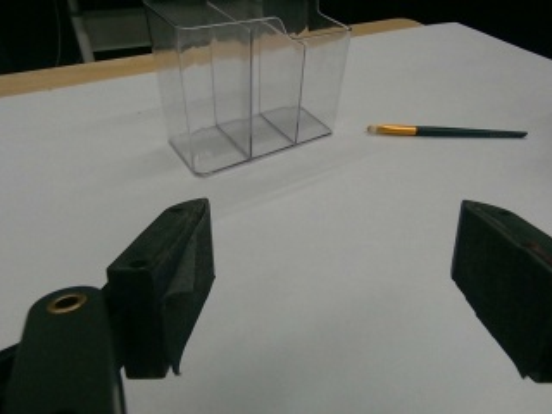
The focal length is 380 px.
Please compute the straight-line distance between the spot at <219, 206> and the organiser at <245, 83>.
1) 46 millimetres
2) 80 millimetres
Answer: 2
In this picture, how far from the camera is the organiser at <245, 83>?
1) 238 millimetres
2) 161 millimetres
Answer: 1
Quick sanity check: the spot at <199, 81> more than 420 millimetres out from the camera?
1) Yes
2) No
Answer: 2
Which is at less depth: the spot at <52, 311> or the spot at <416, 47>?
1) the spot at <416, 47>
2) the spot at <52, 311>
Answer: 2
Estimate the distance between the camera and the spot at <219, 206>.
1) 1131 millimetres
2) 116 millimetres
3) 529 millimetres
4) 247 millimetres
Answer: 4
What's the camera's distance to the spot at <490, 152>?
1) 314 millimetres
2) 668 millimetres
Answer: 1
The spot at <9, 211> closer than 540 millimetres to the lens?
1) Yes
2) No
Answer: 1
